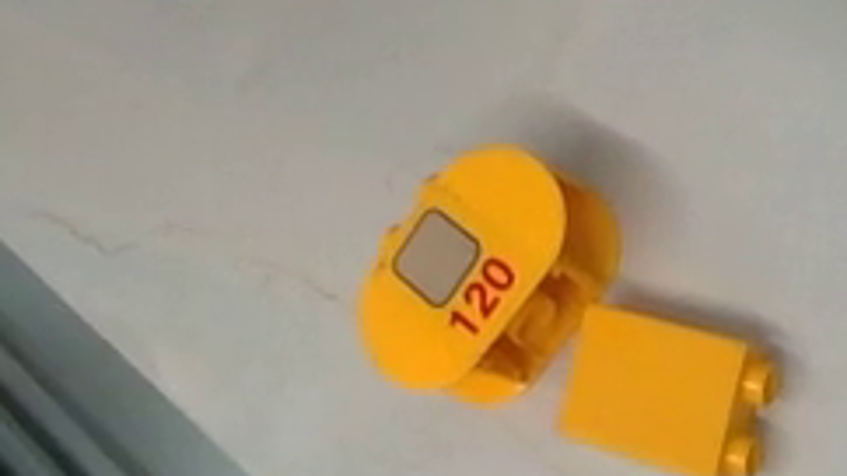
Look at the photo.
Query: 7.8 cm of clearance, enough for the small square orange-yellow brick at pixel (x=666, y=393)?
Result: Yes.
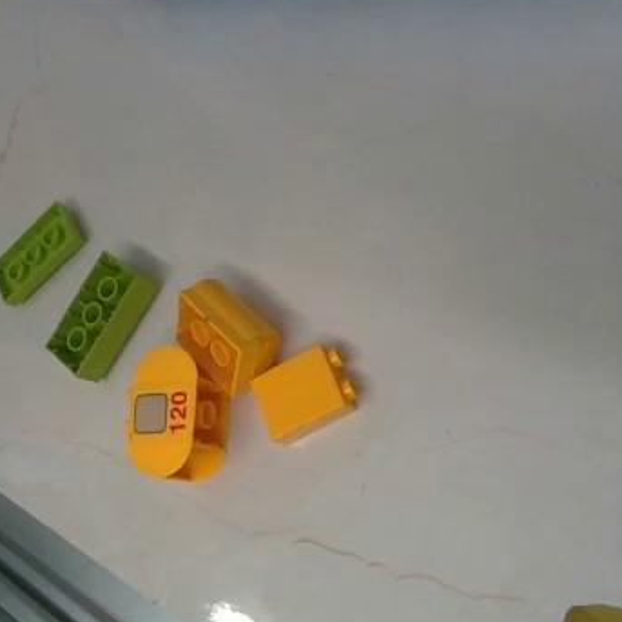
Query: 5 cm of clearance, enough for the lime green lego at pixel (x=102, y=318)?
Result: Yes.
